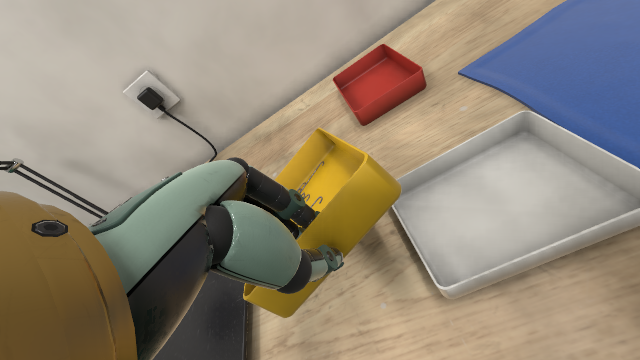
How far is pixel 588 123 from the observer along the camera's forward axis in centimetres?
22.7

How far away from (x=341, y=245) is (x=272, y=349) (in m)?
0.199

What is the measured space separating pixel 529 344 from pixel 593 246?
3.50 inches

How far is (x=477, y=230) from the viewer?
0.734 ft

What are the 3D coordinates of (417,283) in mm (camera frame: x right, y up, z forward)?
(93, -99, 228)

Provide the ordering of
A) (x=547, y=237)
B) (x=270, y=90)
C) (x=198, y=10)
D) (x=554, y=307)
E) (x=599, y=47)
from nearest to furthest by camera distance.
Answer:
(x=554, y=307) → (x=547, y=237) → (x=599, y=47) → (x=198, y=10) → (x=270, y=90)

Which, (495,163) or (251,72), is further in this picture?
(251,72)

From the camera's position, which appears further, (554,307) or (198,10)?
(198,10)

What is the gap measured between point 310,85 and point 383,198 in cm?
54.7

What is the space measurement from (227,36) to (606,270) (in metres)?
0.651

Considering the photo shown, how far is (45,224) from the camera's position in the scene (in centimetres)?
3.7

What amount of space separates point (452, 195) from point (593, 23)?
279mm

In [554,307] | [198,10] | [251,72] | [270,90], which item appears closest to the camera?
[554,307]

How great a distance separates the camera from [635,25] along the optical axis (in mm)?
259

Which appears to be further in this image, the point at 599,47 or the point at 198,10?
the point at 198,10

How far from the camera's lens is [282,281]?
0.089 m

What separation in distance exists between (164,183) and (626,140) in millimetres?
338

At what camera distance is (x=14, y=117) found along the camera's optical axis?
540 mm

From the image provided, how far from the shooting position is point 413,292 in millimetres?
225

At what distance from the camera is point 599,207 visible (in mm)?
188

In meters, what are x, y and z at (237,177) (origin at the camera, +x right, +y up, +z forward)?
(-0.034, 0.001, 0.099)

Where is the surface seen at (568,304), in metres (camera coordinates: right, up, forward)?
(0.177, -0.089, 0.170)

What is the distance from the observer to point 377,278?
25.0 cm
